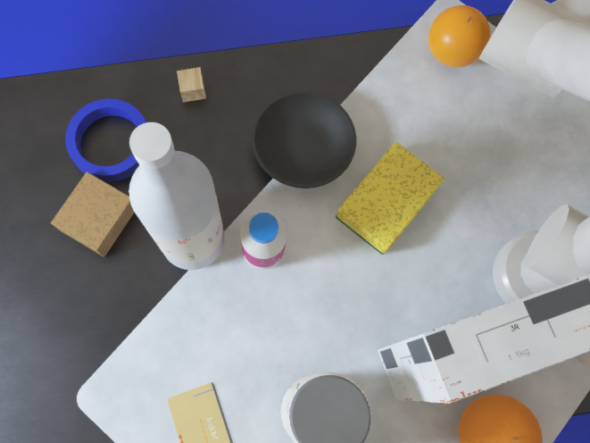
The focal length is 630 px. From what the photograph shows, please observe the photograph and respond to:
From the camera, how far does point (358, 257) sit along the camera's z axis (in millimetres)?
749

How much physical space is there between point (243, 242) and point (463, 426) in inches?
11.72

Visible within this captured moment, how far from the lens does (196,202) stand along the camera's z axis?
1.783ft

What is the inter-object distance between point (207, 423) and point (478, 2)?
4.154 ft

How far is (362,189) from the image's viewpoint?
738 millimetres

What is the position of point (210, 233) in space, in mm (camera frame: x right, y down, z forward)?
(-84, 12, 626)

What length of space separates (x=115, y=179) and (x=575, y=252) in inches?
19.98

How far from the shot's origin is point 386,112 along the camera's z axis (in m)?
0.799

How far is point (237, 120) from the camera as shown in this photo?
0.786 meters

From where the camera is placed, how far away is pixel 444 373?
1.689 ft

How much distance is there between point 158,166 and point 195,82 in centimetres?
32.8

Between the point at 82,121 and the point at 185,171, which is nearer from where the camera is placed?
the point at 185,171

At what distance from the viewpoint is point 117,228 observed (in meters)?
0.721

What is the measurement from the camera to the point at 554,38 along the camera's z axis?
56.2cm

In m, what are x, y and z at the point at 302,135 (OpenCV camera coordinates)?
(0.009, -0.107, 0.781)

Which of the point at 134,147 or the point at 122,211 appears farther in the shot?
the point at 122,211

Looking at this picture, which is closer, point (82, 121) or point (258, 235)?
point (258, 235)
